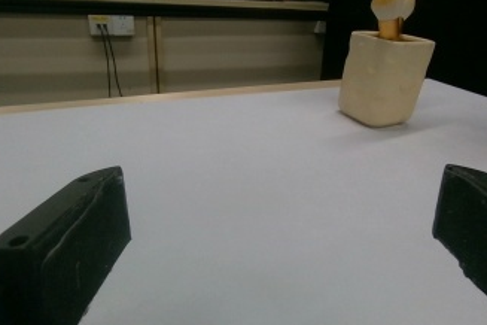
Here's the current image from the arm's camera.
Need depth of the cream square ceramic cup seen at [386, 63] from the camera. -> 14.9 inches
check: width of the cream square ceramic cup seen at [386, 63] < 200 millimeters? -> Yes
